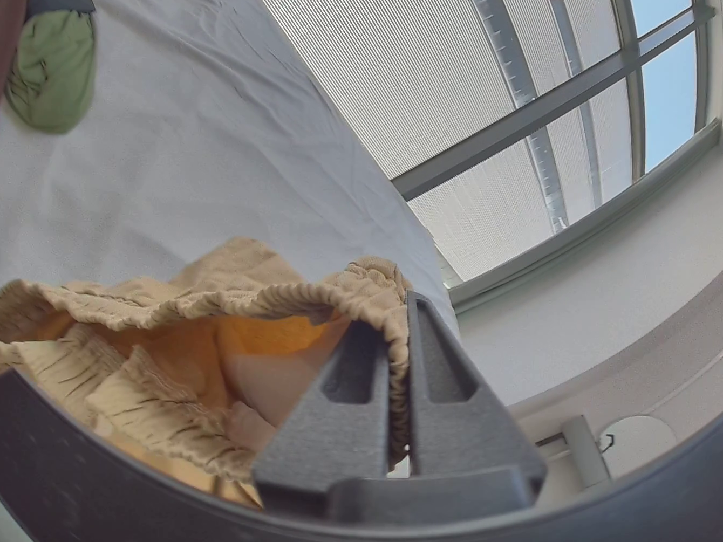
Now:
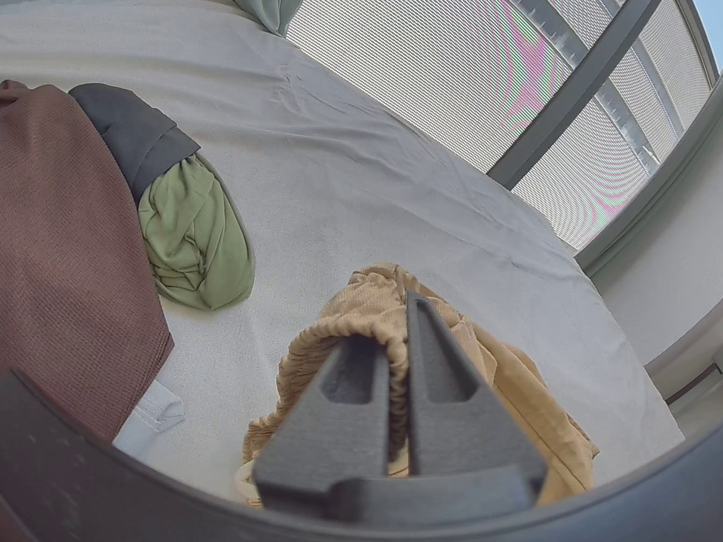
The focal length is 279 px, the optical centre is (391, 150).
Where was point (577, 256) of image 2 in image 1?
[451, 288]
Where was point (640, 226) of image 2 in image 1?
[523, 280]
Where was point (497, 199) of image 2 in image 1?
[385, 200]
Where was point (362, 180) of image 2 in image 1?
[235, 112]
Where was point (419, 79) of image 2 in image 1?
[358, 63]
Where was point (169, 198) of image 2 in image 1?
[46, 28]
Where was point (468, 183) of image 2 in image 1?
[359, 173]
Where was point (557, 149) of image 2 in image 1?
[465, 179]
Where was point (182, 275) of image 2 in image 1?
[24, 87]
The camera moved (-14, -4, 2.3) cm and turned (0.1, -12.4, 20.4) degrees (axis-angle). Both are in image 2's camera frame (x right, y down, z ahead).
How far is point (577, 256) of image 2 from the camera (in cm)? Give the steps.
Same point in image 1: (451, 288)
Lens distortion: too large to triangulate
Estimated depth ≈ 161.3 cm
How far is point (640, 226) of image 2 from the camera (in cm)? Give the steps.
Same point in image 1: (523, 280)
Lens distortion: too large to triangulate
Estimated depth ≈ 143.8 cm
